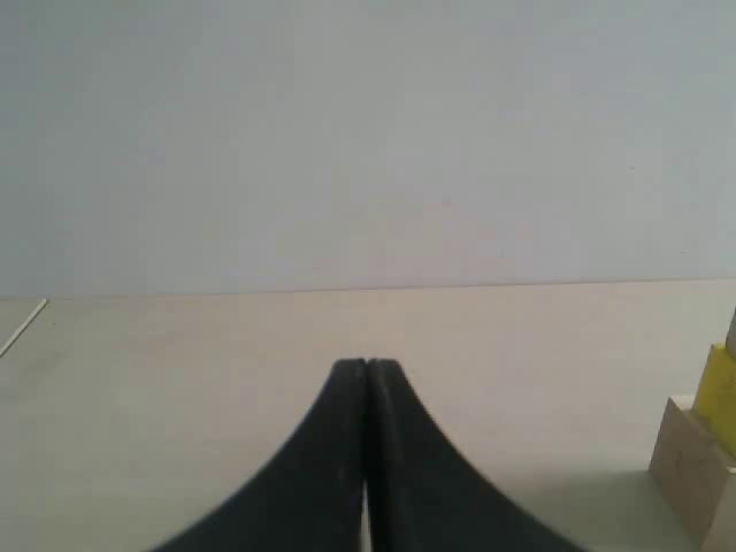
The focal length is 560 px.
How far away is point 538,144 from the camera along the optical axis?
27.24 inches

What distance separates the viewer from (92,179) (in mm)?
674

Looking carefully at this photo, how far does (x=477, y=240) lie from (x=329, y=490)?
0.697 metres

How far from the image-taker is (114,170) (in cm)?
67.1

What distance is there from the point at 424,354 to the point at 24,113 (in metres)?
0.519

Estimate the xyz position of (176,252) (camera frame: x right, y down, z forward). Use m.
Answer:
(-0.242, 0.003, 0.726)

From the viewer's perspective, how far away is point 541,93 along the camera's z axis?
663mm

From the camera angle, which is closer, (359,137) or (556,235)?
(359,137)

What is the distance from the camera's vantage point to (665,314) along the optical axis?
28.18 inches

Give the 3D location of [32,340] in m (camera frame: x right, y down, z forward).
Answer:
(-0.388, 0.106, 0.668)

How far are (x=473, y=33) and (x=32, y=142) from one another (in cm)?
50.9

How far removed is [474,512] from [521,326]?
651 mm

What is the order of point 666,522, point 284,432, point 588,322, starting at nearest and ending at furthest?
1. point 666,522
2. point 284,432
3. point 588,322

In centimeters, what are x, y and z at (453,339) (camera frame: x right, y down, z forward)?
(10.3, 10.5, 66.4)

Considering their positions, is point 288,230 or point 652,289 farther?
point 652,289

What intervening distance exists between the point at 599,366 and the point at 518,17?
1.273 ft

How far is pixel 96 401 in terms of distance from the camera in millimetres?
568

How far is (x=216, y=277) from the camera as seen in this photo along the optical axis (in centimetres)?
74.8

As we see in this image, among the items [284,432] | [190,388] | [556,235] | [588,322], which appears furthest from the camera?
[556,235]

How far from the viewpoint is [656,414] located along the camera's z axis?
0.550m

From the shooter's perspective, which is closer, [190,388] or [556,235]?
[190,388]

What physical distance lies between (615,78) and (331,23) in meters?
0.332

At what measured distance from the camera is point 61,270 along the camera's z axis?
729 mm
